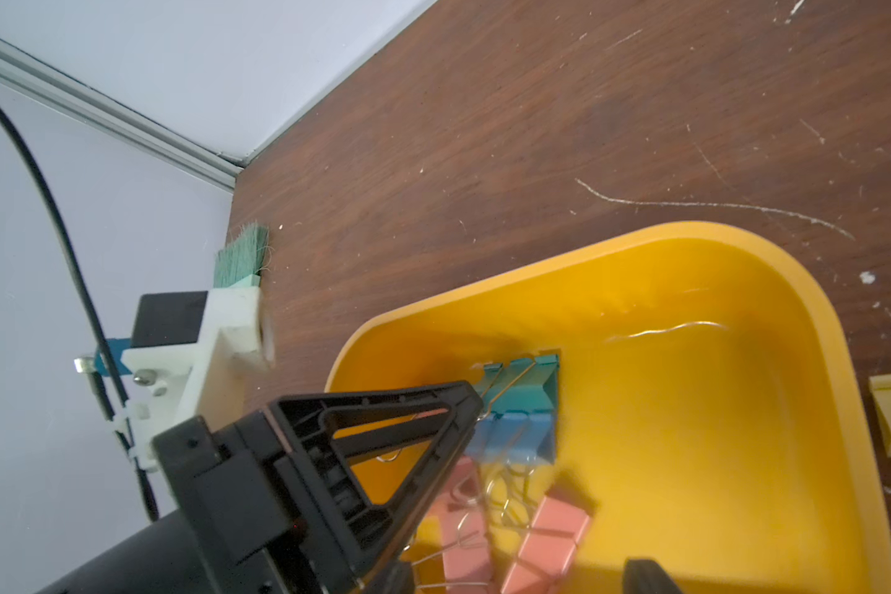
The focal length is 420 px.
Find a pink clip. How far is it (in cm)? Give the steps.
Location: (557, 529)
Edge pixels: (522, 541), (571, 564)
Apparent size = sqrt((571 - 522)^2 + (564 - 541)^2) = 54 px
True size ≈ 2.5 cm
Depth = focal length * true size / apparent size = 420 * 2.5 / 54 = 19.4 cm
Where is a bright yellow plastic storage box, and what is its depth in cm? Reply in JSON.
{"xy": [718, 449], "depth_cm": 18.0}
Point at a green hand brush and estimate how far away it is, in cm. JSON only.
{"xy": [239, 259], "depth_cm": 54.6}
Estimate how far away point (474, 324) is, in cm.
24.0
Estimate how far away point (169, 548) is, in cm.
12.6
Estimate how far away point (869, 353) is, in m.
0.161
